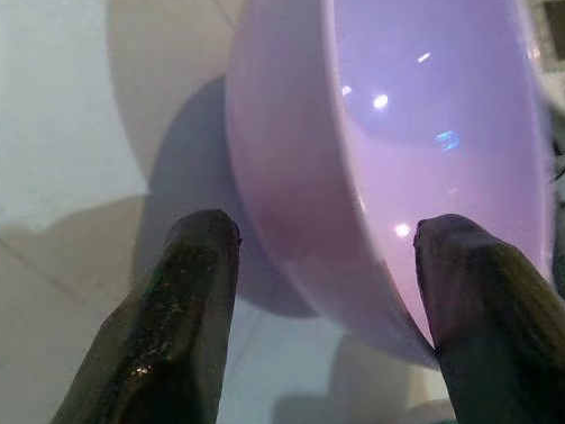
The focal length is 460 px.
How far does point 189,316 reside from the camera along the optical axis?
0.208 feet

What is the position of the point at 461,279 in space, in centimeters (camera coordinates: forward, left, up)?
(7.9, -3.1, -1.2)

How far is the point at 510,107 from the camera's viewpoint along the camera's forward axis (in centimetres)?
18.2

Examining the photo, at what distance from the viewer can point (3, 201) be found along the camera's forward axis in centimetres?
9.9

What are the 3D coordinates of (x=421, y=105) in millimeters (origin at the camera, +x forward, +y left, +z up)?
(191, -58, 45)

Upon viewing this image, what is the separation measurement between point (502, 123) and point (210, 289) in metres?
0.160

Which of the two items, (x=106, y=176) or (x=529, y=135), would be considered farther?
(x=529, y=135)

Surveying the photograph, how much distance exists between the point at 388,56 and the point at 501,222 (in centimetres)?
8.0

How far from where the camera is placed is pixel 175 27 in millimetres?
142

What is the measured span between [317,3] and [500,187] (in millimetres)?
142

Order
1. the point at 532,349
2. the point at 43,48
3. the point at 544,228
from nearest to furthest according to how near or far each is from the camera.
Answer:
the point at 532,349
the point at 43,48
the point at 544,228

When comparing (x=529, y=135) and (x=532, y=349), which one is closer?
(x=532, y=349)

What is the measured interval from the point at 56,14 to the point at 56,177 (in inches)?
1.71

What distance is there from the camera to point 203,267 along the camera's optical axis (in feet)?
0.233

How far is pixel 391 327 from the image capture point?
98mm

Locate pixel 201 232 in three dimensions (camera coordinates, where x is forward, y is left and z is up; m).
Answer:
(0.080, 0.014, -0.003)

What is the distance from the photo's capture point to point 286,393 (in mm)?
140

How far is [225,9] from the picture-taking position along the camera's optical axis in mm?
157

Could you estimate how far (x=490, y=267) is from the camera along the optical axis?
0.073m

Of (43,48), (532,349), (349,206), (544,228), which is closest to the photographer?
(532,349)

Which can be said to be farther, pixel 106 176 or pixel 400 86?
pixel 400 86

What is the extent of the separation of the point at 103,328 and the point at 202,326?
0.013 meters
